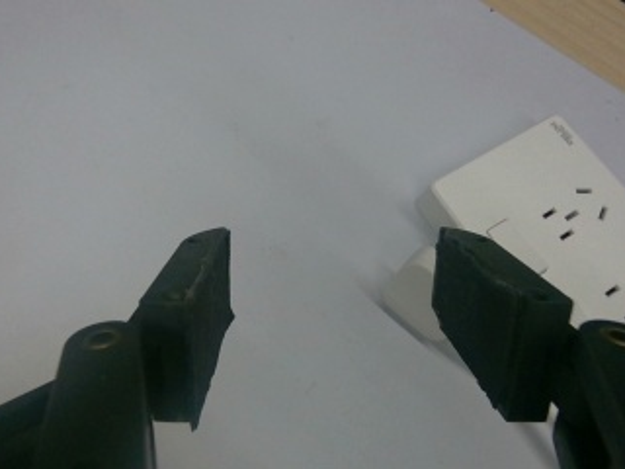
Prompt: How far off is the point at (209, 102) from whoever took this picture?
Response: 0.248 m.

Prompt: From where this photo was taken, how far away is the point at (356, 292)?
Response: 0.216 m.

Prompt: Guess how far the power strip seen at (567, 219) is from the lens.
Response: 0.210 m.

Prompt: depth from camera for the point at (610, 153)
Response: 0.253 m.

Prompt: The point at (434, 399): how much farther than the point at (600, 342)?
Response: 0.136 m.

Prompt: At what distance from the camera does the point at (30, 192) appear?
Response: 0.222 m.

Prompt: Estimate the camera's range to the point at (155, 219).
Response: 0.222 m.

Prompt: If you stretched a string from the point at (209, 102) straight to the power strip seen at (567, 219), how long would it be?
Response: 0.201 m.

